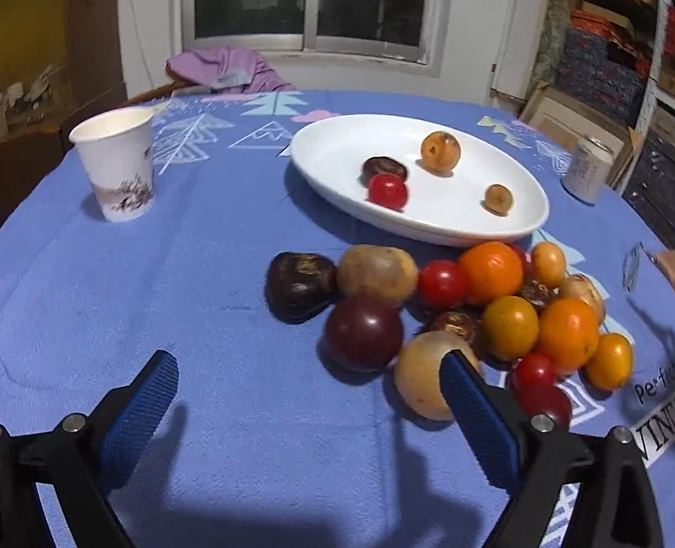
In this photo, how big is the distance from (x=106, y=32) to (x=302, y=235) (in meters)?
1.301

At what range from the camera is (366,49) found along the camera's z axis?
1247mm

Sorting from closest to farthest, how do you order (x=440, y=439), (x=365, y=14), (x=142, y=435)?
(x=142, y=435) → (x=440, y=439) → (x=365, y=14)

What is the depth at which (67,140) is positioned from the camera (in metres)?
0.672

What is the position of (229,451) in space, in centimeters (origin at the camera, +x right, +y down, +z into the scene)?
(-4.7, 8.1, 12.8)

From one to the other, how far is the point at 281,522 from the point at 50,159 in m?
1.095

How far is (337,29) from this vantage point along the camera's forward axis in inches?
46.18

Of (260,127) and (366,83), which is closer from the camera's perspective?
(260,127)

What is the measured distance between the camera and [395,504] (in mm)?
119

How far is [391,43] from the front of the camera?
1.242 meters

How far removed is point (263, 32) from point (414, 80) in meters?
0.710

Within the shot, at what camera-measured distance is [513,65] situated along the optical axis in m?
1.208

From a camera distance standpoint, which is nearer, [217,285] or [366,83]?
[217,285]

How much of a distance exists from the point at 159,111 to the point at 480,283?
0.532m

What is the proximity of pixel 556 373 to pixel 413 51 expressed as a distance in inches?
62.36

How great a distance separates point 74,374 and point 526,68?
6.143 feet

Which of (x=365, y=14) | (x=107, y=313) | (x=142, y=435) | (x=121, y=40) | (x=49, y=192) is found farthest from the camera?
(x=365, y=14)

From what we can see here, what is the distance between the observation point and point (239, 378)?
156mm

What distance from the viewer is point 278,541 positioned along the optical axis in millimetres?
101

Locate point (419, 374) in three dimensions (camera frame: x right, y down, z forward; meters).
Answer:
(0.037, 0.045, 0.141)

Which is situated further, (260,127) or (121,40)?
(121,40)

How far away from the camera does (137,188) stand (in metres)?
0.227

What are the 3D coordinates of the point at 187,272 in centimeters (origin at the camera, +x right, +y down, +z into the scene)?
(-9.9, 0.0, 20.3)
